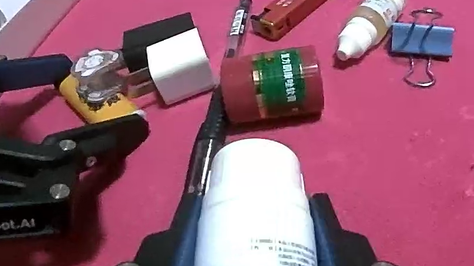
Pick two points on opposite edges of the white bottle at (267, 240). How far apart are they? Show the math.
True span: about 3.2 cm
Endpoints: (196, 240), (315, 240)
Span in the image = 315 - 196 = 119 px
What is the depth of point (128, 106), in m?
0.173
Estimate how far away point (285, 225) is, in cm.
9.2
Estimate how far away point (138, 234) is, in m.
0.136
